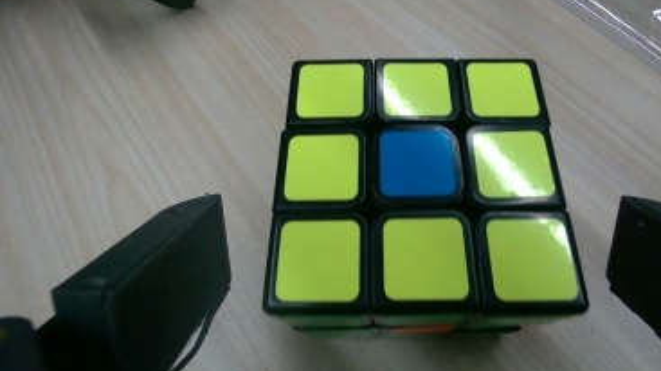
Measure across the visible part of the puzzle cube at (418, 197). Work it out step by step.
True span: about 5.4 cm
Opposite edges: (276, 197), (564, 197)
Span in pixels = 564 - 276 = 288 px
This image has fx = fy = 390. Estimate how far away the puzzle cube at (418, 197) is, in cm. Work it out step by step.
Distance = focal length * true span / span in pixels = 390 * 5.4 / 288 = 7.3 cm
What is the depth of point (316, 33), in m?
0.173
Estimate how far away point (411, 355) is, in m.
0.114
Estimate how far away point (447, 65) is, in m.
0.087
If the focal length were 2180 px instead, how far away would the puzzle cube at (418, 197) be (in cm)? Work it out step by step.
Distance = focal length * true span / span in pixels = 2180 * 5.4 / 288 = 40.9 cm
